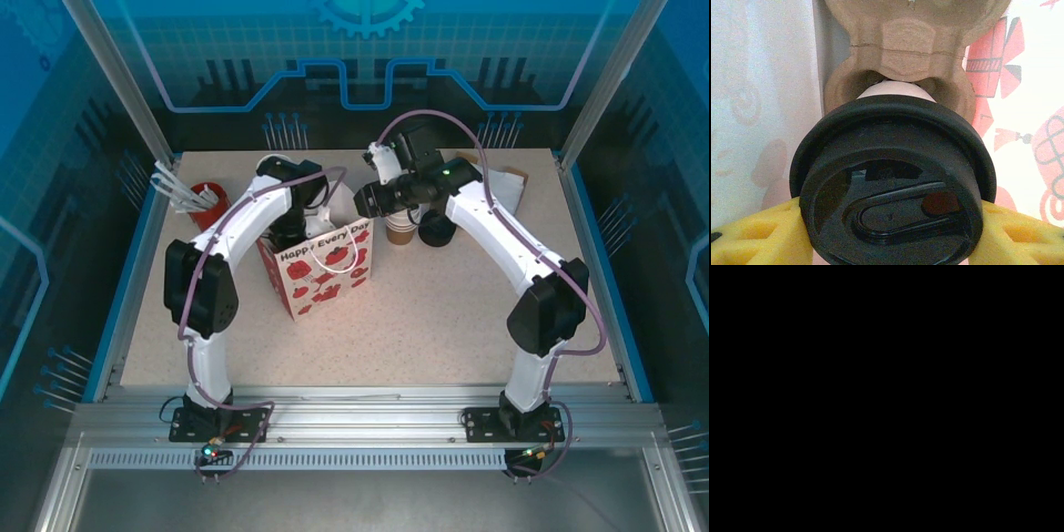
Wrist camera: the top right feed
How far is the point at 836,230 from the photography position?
79mm

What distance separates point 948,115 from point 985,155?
2.1 centimetres

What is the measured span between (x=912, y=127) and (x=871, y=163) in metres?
0.019

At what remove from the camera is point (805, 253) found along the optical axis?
0.268 feet

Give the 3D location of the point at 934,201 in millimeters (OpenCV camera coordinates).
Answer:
(16, 24, 74)

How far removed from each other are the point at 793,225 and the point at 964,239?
2.35 inches

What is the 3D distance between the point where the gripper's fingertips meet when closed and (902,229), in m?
0.013

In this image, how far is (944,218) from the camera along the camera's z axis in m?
0.077

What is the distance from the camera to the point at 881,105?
7.4 centimetres

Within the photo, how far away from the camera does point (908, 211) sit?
7.7 centimetres

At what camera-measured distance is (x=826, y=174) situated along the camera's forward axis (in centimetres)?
6.8

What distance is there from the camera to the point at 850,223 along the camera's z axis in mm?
78

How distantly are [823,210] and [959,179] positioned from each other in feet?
0.156

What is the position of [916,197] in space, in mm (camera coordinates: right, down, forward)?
(10, 22, 73)

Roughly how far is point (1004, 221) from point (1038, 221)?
1.1 centimetres

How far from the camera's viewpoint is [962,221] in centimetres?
7.4

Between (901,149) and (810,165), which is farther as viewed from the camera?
(810,165)

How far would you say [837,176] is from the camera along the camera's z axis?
0.071 metres

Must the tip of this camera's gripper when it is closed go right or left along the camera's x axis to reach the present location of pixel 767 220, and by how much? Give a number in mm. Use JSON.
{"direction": "left", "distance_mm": 41}

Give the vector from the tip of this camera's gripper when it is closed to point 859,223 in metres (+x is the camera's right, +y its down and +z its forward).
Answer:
(-0.012, -0.001, -0.014)

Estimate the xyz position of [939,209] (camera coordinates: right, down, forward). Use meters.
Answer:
(0.018, 0.027, 0.075)
